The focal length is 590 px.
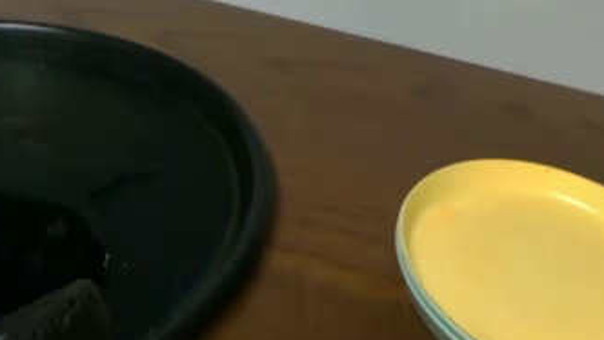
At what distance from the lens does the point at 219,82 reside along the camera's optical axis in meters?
0.487

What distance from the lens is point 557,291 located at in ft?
1.079

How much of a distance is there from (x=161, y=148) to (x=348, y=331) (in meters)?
0.180

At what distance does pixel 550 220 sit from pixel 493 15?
0.268 m

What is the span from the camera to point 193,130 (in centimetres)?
42.2

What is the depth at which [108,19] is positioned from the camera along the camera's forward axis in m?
0.555

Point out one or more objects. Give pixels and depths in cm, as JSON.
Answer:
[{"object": "tray", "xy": [33, 195], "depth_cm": 35.5}]

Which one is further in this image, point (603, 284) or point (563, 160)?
point (563, 160)

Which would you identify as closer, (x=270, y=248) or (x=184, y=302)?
(x=184, y=302)

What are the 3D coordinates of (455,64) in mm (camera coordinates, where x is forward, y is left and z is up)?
(574, -155, 106)

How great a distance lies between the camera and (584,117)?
519mm

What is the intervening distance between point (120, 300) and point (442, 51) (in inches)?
16.55

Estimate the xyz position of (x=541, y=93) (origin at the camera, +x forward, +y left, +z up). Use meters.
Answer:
(0.549, -0.235, 0.074)

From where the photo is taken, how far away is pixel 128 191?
366 mm

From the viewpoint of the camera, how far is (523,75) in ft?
1.892

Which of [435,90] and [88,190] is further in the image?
[435,90]

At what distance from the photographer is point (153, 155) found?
1.297 feet

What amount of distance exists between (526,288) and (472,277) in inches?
1.26
